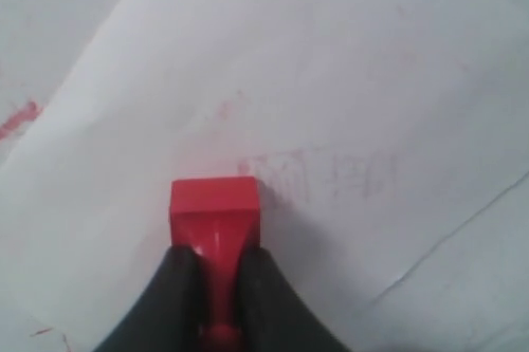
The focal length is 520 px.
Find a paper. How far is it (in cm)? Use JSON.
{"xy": [356, 72], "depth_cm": 10.5}
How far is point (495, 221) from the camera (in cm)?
12.0
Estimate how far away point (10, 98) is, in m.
0.107
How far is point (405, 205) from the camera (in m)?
0.119
